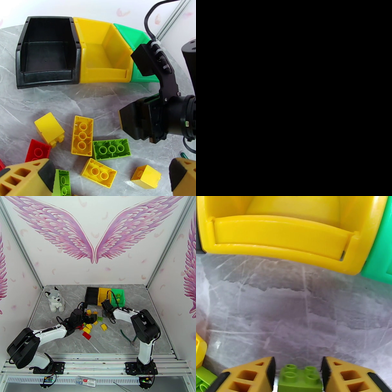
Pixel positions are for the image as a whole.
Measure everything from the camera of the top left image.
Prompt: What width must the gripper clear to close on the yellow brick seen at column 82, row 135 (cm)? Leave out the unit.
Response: 3.2

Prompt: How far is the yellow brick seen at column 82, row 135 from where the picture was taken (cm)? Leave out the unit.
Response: 21.0

